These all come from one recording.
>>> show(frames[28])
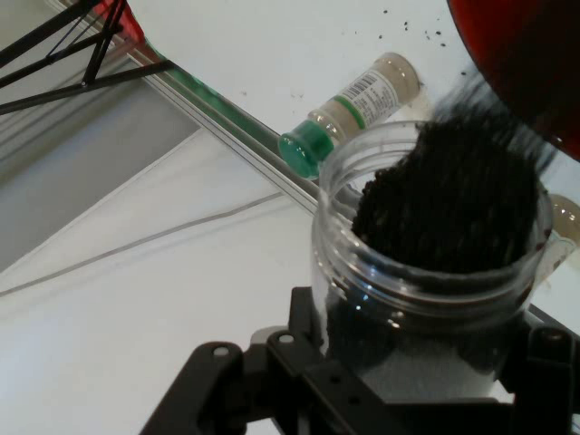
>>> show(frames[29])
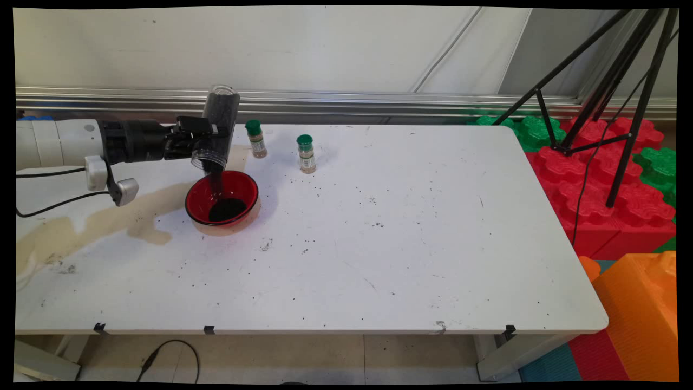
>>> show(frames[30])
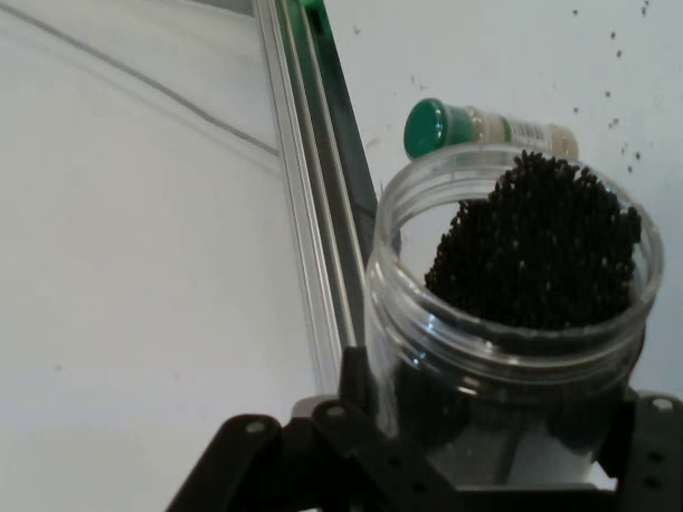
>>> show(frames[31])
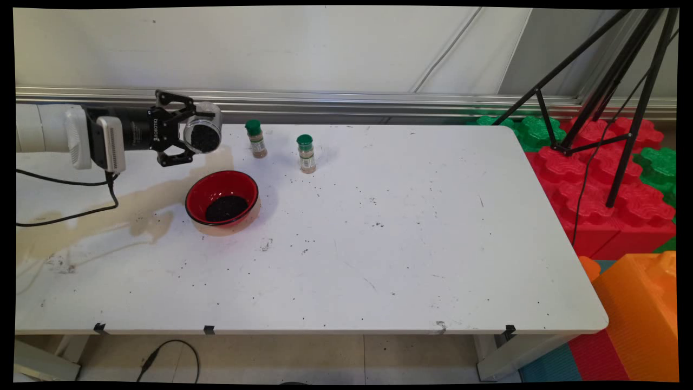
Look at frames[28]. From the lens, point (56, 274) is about 0.922 m away.
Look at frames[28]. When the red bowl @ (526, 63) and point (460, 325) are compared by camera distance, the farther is the red bowl @ (526, 63).
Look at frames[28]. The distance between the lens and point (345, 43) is 0.429 m.
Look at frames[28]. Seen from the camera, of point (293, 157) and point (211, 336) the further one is point (211, 336).
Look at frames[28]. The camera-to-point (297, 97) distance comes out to 0.570 m.
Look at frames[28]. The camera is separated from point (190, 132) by 1.074 m.
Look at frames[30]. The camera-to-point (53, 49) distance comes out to 0.822 m.
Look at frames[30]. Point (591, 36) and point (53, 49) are 0.655 m apart.
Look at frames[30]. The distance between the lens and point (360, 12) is 0.684 m.
